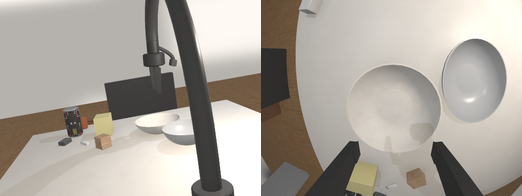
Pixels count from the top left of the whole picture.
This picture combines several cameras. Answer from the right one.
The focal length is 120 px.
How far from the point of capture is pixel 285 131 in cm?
123.3

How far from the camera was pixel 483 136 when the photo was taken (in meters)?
0.260

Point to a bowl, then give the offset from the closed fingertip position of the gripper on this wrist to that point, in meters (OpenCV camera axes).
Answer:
[474, 79], offset (0.185, -0.089, 0.120)

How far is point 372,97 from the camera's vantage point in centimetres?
24.8

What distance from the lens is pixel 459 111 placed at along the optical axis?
0.705ft

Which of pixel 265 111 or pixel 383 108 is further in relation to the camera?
pixel 265 111

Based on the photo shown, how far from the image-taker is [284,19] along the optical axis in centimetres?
81.3

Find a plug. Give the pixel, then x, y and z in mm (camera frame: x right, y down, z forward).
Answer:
(392, 185), at (2, 295, 320)

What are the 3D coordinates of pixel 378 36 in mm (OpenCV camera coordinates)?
(-27, -127, 220)

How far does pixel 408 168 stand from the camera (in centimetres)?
30.3

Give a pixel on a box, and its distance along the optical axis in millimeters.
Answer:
(363, 178), 248 millimeters

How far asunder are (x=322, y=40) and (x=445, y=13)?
290 mm

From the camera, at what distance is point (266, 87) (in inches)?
27.40

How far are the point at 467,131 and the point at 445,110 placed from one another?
0.100 meters

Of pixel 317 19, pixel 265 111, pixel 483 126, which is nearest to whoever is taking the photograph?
pixel 317 19

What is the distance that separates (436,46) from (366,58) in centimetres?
15.1

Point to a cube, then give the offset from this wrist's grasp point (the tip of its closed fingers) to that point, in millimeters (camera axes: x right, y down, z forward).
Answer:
(416,178), offset (63, 172, 164)

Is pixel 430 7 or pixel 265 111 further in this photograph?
pixel 265 111

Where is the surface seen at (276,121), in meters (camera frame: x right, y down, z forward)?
(-1.818, 0.365, 1.209)

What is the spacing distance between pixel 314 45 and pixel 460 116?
37.3 cm

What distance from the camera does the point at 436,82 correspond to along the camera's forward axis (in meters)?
0.235
